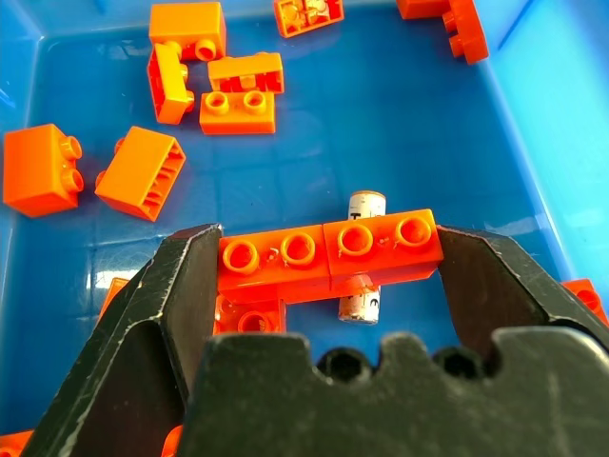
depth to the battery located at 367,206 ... 14 centimetres
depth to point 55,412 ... 5 centimetres
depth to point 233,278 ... 10 centimetres
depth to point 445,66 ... 18 centimetres
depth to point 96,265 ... 14 centimetres
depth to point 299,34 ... 18 centimetres
